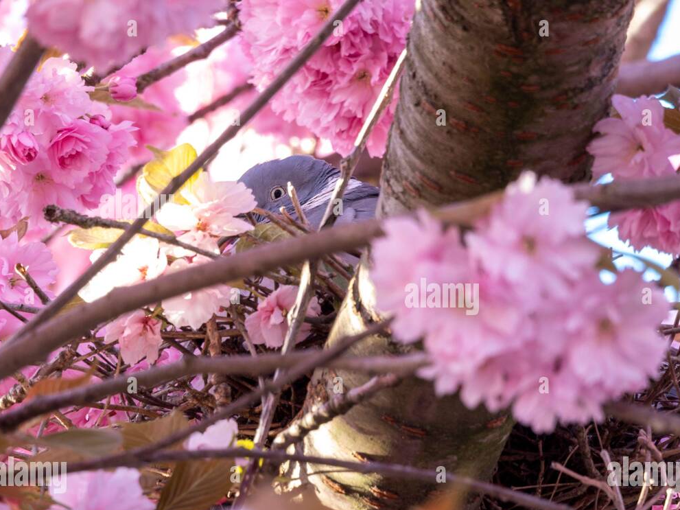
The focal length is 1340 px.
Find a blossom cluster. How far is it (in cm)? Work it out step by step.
Location: (521, 307)
Edges: (374, 243), (658, 368)
Size in the image = √((658 - 374)² + (368 - 243)²) = 310 px
Physical size ≈ 13.5 cm
Distance from the camera = focal length · physical size / size in the image = 1340 · 13.5 / 310 = 58.4 cm
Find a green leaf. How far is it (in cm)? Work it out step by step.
Location: (84, 442)
Edges: (36, 443), (121, 441)
Size in the image = √((121 - 36)² + (443 - 441)²) = 85 px
Physical size ≈ 4.4 cm
Distance from the camera = focal length · physical size / size in the image = 1340 · 4.4 / 85 = 69.4 cm
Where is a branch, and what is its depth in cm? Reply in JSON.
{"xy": [379, 470], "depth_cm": 68.8}
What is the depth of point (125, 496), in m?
0.721
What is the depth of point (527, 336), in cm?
57.7
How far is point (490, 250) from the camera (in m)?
0.568
